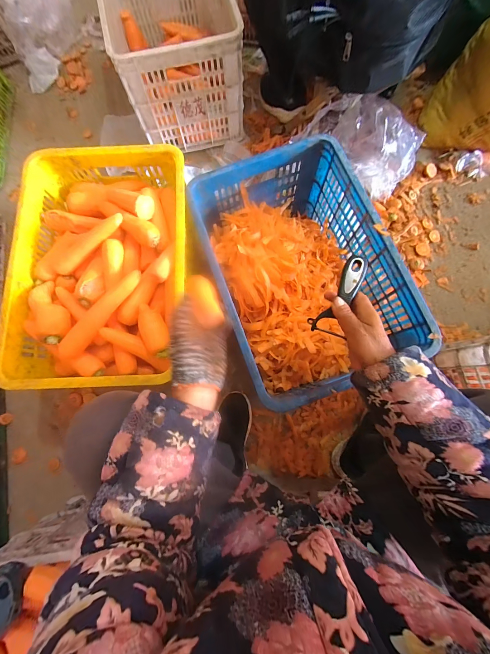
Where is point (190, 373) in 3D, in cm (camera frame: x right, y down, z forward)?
(-6.3, 5.3, 29.2)

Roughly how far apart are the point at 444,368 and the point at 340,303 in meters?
0.424

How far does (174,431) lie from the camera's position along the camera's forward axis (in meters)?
0.283

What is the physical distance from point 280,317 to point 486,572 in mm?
465

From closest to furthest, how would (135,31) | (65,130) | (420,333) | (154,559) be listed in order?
1. (154,559)
2. (420,333)
3. (135,31)
4. (65,130)

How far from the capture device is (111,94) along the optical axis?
0.897 m

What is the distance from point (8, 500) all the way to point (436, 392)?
1.018 m

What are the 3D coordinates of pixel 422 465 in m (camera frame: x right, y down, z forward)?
(0.194, 0.152, 0.276)

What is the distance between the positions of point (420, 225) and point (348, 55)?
0.457 m

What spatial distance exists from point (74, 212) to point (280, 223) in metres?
0.468

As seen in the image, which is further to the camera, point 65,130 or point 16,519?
point 65,130

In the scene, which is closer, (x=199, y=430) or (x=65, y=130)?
(x=199, y=430)

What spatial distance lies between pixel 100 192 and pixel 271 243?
38.2cm

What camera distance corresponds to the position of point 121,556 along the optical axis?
0.226 metres

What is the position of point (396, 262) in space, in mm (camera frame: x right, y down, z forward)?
(289, -123, 483)

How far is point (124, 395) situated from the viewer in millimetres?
348

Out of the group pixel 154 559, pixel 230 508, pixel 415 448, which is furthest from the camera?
pixel 230 508

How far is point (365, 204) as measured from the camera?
1.642ft

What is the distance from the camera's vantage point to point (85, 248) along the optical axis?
20.57 inches

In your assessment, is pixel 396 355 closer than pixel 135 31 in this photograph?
Yes

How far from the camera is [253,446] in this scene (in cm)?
70.3

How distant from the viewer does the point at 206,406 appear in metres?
0.316

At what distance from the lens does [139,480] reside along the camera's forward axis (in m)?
0.269
